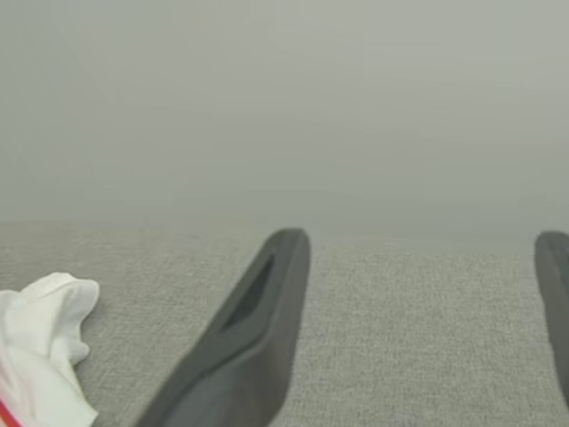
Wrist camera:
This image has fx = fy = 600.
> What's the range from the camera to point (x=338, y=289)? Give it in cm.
The depth is 34.9 centimetres.
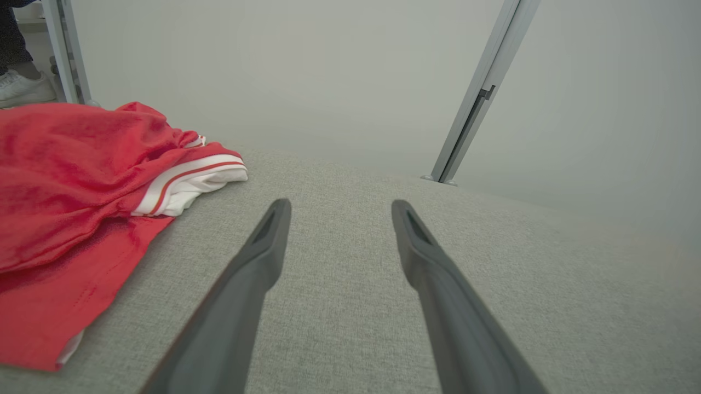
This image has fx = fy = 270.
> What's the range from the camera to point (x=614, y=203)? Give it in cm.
The depth is 73.4 centimetres.
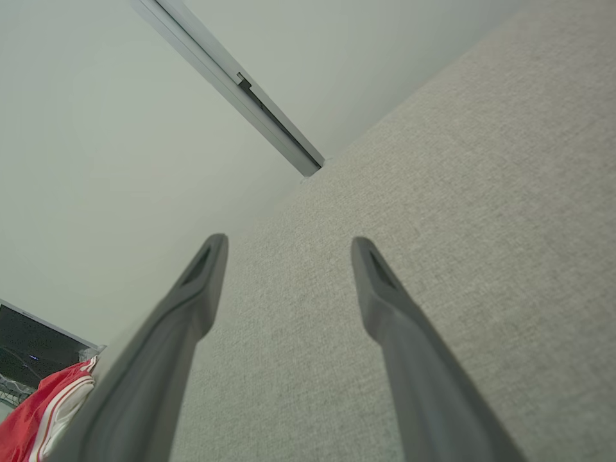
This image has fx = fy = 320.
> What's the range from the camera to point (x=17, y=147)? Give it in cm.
The depth is 63.9 centimetres.
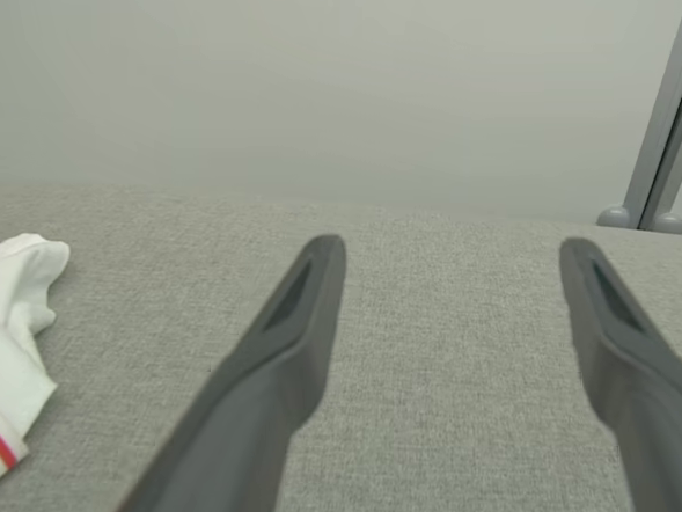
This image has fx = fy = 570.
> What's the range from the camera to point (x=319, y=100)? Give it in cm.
The depth is 64.7 centimetres.
